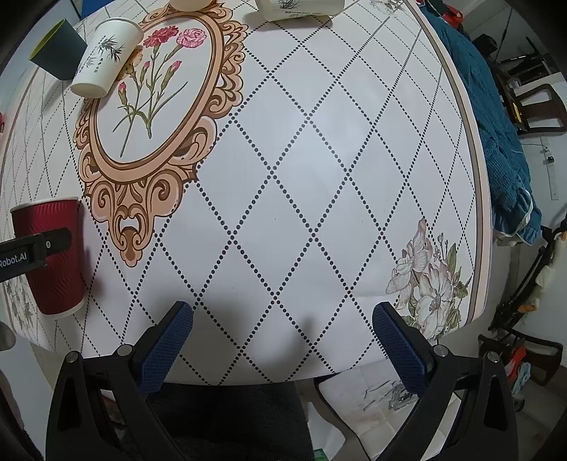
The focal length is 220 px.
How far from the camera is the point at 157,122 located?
16.2cm

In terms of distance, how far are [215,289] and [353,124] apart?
199 millimetres

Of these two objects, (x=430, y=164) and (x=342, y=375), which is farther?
(x=342, y=375)

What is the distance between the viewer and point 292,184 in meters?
0.180

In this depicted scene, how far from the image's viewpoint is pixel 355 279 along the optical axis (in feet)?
0.628

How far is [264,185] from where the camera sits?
0.178 m

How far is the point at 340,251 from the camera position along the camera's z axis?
188mm

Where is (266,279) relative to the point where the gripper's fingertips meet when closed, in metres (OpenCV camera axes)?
(-0.014, -0.004, 0.054)

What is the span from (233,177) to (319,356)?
185 mm

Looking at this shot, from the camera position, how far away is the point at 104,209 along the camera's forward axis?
6.37 inches

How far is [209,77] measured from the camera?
6.42 inches

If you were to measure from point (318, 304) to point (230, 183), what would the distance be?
0.130 metres

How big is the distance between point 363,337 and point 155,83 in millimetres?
344

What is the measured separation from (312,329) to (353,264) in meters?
0.071

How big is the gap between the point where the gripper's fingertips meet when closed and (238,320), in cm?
7.5

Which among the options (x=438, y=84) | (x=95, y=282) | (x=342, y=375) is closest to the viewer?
(x=95, y=282)

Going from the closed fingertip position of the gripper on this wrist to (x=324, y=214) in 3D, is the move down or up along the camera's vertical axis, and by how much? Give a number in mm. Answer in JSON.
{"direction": "up", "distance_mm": 59}

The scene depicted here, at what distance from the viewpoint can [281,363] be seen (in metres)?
0.189

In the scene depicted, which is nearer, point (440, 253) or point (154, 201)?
point (154, 201)

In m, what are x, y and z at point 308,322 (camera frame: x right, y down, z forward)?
(0.024, 0.075, 0.189)

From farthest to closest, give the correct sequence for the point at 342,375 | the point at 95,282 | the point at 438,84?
the point at 342,375
the point at 438,84
the point at 95,282

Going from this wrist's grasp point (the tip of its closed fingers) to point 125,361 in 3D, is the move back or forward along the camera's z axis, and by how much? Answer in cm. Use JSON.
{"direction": "back", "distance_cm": 7.2}

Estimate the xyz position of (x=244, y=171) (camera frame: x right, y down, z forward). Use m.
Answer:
(-0.031, -0.058, 0.175)

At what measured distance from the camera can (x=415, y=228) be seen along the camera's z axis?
0.642 ft

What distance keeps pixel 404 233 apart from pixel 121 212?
276 millimetres

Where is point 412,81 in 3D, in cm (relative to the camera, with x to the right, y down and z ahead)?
(16.7, -20.4, 18.4)

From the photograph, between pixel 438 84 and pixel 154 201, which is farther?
pixel 438 84
